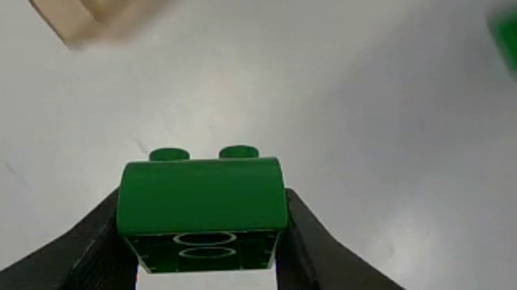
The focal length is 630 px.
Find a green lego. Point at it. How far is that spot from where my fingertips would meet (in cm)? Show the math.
Where the fingertips would meet: pixel (207, 199), depth ≈ 14.9 cm
Green lego: pixel (190, 215), depth ≈ 12.0 cm
Ahead = object depth - fingertip depth = 12.0 - 14.9 = -2.9 cm
Right of the fingertips ≈ -0.2 cm
Down from the fingertips ≈ 0.0 cm
Total distance = √(ahead² + right² + down²) = √((-2.9)² + (-0.2)² + 0.0²) = 2.9 cm
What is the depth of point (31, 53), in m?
0.384
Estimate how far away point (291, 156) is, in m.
0.365
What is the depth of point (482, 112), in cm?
34.6
